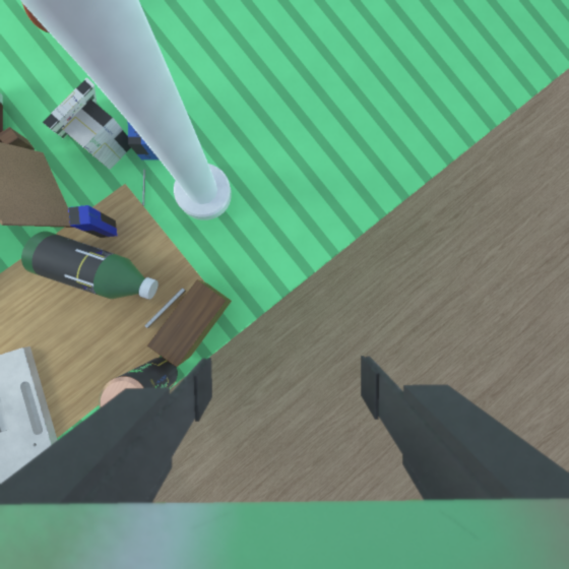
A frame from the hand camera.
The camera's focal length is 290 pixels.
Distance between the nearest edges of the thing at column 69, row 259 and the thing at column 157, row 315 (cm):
2.4
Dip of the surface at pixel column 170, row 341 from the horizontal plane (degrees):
0
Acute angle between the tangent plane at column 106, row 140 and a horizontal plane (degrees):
90
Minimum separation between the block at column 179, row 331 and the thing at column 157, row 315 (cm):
1.9
